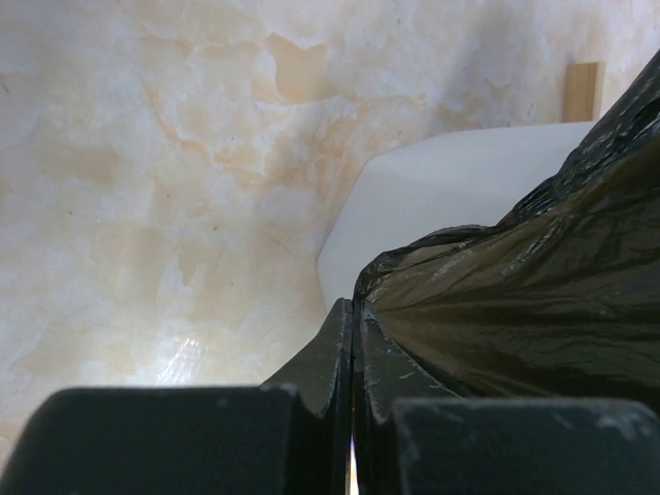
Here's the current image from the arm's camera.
Query: Need depth of the surface at (x=491, y=264) from the camera. I need it in m.
Result: 0.120
Query: How far is the surface at (x=491, y=264) away from the surface at (x=615, y=404)? I need it in m.
Result: 0.092
Query: Along the viewing direction, how far away is the surface at (x=147, y=244)? I need it in m.
Result: 0.189
Query: Identify whichever of the surface at (x=161, y=150) and the surface at (x=293, y=201) lies farther from the camera.
Result: surface at (x=293, y=201)
